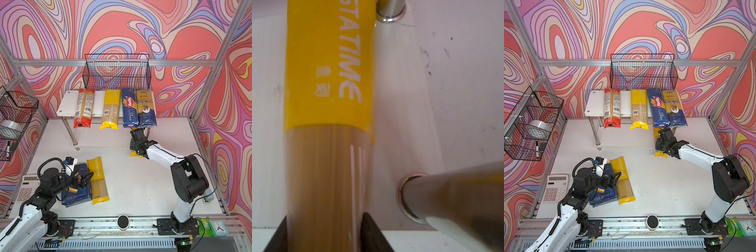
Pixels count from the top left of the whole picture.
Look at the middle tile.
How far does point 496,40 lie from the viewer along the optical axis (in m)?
0.26

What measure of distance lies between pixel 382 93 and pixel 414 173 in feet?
0.21

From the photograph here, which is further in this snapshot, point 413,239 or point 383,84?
point 413,239

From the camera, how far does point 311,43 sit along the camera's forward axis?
0.12 meters

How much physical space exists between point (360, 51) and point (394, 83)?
0.04m

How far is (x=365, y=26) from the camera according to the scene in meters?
0.14

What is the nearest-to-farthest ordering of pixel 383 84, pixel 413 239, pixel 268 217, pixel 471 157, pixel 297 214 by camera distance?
1. pixel 297 214
2. pixel 268 217
3. pixel 383 84
4. pixel 413 239
5. pixel 471 157

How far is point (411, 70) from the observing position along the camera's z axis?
6.31 inches

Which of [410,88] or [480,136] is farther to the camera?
[480,136]

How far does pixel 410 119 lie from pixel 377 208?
68 mm

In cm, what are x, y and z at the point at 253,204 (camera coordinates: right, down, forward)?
(-9.7, 6.0, 11.4)

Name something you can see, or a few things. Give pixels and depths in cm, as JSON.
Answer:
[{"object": "lower-board bag", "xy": [327, 65], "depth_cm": 11.8}]

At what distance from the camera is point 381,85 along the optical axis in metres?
0.15

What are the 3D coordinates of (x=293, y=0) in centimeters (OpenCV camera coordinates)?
(-7.0, -10.1, 13.1)

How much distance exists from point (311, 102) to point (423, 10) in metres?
0.23

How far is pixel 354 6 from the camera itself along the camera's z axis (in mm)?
139

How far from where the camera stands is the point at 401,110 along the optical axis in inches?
5.88

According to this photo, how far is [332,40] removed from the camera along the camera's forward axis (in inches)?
4.90
